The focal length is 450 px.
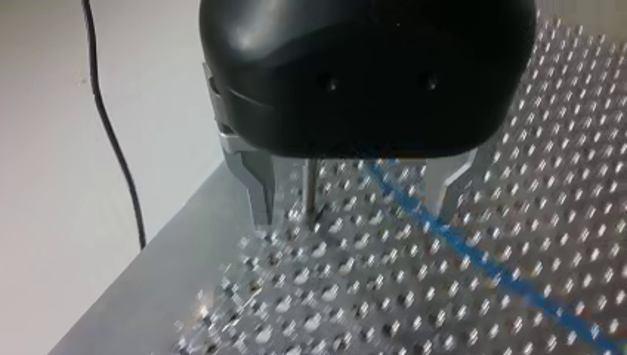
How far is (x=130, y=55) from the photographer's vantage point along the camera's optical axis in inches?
15.10

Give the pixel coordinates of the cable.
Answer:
[472,256]

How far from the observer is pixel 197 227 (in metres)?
0.288

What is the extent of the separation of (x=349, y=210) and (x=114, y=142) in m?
0.167

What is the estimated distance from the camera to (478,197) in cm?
31.0

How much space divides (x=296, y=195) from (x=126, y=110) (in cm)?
15.6

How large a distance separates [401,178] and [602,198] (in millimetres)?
139

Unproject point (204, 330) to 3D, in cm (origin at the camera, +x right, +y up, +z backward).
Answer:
(-6.4, -7.8, -25.4)

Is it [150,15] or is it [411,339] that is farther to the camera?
[150,15]

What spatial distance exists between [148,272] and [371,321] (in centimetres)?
13.6

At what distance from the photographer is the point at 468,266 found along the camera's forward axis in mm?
281

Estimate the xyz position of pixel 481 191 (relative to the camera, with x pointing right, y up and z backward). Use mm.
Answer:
(112, 0, -311)

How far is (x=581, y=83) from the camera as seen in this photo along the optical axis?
14.65 inches

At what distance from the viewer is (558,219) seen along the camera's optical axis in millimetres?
302

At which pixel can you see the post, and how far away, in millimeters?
(311,190), 271 millimeters

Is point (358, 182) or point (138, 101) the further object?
point (138, 101)

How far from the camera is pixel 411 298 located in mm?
268

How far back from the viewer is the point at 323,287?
27.0 cm

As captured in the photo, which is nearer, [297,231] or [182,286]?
[182,286]
